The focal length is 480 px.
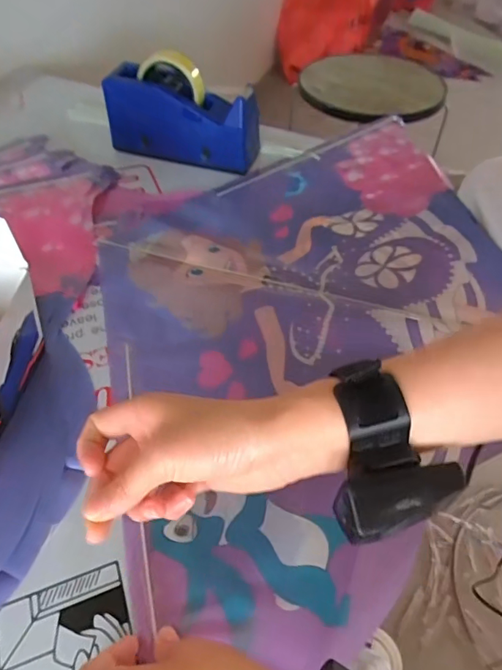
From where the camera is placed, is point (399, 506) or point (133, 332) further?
point (133, 332)

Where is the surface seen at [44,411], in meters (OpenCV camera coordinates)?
(-0.183, 0.068, 0.424)

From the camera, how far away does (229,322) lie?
0.487 meters

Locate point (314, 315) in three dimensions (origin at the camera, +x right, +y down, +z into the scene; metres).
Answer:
(0.064, -0.019, 0.487)

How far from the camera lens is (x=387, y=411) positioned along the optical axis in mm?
256

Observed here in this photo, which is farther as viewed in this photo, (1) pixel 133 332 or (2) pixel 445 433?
(1) pixel 133 332

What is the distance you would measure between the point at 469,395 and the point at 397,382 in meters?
0.040

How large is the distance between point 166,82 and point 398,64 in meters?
0.641

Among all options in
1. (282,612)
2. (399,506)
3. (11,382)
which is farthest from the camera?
(11,382)

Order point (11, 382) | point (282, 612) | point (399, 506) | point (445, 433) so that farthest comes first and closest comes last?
1. point (11, 382)
2. point (282, 612)
3. point (445, 433)
4. point (399, 506)

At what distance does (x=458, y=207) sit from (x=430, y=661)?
0.647 meters

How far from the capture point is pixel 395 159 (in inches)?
28.18

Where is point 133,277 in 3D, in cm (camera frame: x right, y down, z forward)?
(-13.0, -6.3, 53.2)

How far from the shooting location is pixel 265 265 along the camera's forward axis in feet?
1.803

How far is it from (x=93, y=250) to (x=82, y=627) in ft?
1.277

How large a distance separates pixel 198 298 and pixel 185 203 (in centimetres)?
17.6

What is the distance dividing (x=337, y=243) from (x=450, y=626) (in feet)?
1.980

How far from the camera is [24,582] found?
0.331m

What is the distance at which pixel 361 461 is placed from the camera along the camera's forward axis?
260 millimetres

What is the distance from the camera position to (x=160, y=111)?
65.9 cm

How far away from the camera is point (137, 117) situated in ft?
2.199

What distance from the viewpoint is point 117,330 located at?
486 mm

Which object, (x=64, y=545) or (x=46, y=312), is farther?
(x=46, y=312)
